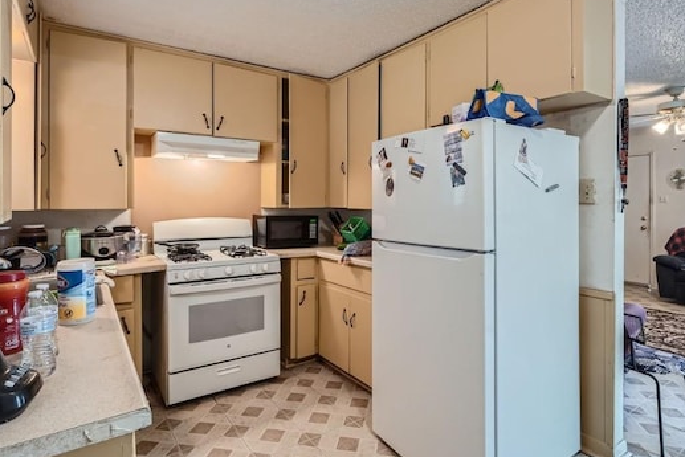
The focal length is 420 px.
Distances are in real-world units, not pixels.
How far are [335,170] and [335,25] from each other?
1.20 metres

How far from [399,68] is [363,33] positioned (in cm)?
34

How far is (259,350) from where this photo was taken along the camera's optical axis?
2.79 metres

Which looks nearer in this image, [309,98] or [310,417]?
[310,417]

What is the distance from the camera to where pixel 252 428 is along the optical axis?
2337 mm

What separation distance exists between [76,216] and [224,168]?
102 centimetres

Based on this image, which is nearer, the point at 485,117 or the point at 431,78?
the point at 485,117

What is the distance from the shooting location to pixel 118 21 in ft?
7.73

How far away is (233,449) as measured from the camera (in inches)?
84.7

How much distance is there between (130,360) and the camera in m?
1.11

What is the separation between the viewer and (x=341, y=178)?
3295 millimetres

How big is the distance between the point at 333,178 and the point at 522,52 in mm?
1784

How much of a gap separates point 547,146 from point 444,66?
0.88m

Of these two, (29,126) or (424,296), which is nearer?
(424,296)

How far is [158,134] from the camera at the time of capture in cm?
268

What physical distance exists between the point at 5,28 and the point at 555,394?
2430 mm

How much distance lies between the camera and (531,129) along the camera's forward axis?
171 cm

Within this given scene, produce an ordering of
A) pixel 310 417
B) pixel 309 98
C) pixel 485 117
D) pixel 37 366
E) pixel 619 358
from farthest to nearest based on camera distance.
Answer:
pixel 309 98, pixel 310 417, pixel 619 358, pixel 485 117, pixel 37 366

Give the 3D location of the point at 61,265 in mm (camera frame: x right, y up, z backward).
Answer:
(-929, -121, -1413)

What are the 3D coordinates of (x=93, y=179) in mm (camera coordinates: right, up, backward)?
(-1494, 298, -2538)

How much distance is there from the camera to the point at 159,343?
2.68 m

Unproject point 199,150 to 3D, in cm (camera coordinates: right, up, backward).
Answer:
(-96, 53, -282)

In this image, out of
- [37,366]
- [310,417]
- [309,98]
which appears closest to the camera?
[37,366]
